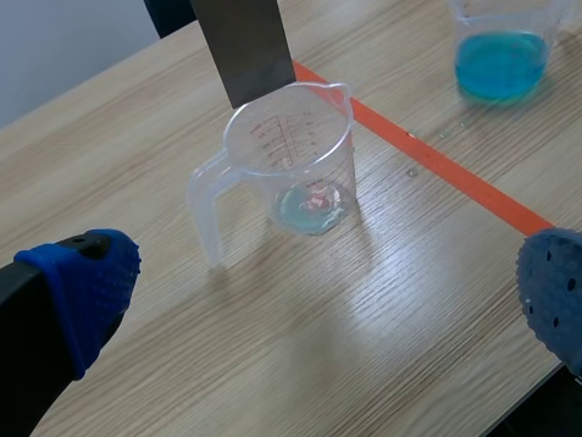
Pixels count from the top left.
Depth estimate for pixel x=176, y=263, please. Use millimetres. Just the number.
401
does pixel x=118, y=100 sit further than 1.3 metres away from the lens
no
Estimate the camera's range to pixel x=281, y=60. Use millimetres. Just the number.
362
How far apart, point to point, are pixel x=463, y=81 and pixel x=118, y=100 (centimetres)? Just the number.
39.6
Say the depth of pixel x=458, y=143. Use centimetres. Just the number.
41.0
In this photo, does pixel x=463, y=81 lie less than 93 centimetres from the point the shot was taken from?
yes
